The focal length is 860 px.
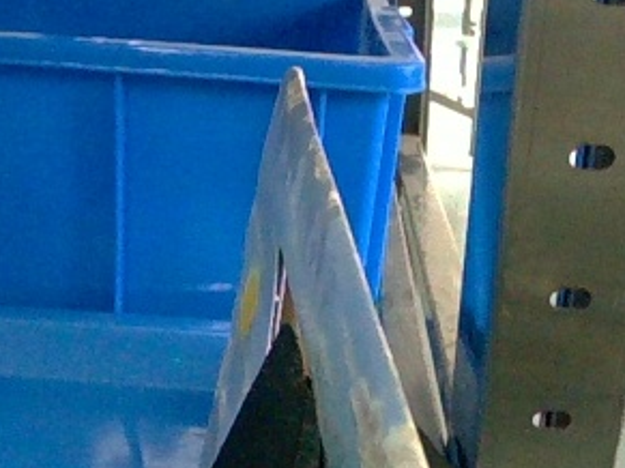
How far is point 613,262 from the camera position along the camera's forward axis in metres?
0.276

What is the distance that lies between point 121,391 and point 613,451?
0.237 metres

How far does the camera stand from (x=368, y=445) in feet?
0.253

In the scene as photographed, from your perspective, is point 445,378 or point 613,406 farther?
point 445,378

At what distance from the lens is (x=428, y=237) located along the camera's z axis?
61.1 cm

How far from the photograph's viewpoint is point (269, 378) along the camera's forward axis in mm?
83

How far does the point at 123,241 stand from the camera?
44.0 centimetres

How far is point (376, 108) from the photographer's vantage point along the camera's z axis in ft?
1.352

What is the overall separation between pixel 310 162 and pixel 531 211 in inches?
5.85

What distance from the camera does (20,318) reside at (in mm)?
450

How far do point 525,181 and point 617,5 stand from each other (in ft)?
0.186

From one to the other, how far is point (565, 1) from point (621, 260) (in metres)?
0.085

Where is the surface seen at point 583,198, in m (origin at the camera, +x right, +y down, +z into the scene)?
(0.080, -0.011, 0.264)

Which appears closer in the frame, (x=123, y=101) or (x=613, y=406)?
(x=613, y=406)

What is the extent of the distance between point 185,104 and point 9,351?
164mm

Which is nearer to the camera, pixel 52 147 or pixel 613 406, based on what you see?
pixel 613 406

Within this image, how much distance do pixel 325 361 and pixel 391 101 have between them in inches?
13.62

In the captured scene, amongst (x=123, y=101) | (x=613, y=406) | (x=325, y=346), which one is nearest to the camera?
(x=325, y=346)

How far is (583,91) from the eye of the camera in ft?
0.811

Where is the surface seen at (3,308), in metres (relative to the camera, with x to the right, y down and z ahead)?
(-0.166, 0.040, 0.458)

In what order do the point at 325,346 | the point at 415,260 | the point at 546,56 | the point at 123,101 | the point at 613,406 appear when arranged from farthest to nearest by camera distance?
the point at 415,260 > the point at 123,101 > the point at 613,406 > the point at 546,56 > the point at 325,346

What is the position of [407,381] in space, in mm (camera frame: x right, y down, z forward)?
(45, 70, 425)

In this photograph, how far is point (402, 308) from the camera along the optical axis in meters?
0.496
